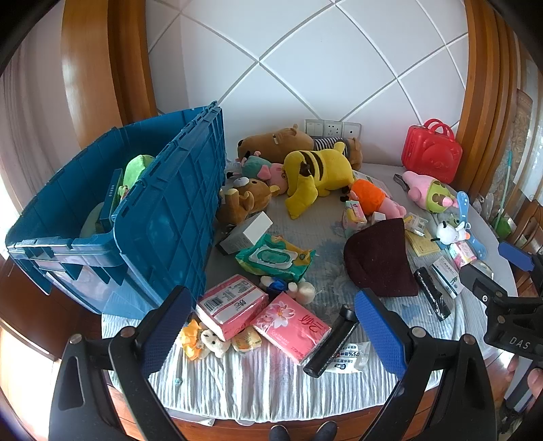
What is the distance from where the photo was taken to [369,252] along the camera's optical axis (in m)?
0.454

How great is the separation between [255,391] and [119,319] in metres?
0.345

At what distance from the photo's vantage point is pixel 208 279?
1.472ft

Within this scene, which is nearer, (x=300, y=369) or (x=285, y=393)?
(x=285, y=393)

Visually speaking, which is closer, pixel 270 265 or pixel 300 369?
pixel 300 369

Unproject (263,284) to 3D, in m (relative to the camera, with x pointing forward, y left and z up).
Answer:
(0.394, 0.014, -0.106)

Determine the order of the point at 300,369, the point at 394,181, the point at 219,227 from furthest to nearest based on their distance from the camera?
the point at 394,181
the point at 219,227
the point at 300,369

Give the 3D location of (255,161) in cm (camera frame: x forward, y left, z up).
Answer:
(68.6, 5.3, 23.3)

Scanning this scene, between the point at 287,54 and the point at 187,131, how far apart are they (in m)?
0.589

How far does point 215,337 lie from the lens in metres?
0.326

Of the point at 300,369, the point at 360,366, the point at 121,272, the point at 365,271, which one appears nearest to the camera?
the point at 121,272

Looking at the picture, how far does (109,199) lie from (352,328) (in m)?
0.525

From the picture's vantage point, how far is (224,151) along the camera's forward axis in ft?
2.001

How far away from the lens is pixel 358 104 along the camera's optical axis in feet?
2.352

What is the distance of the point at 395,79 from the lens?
606mm

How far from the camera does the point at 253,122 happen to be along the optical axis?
784 millimetres

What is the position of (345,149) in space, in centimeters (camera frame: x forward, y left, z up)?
(72.4, -28.7, 31.1)

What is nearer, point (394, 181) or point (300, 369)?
point (300, 369)

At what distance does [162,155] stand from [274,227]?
37.9 centimetres

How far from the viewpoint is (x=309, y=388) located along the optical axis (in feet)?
0.932

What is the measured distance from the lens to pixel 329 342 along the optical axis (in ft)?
1.045

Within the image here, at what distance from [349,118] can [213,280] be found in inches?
32.36

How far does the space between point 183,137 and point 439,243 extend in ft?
2.368
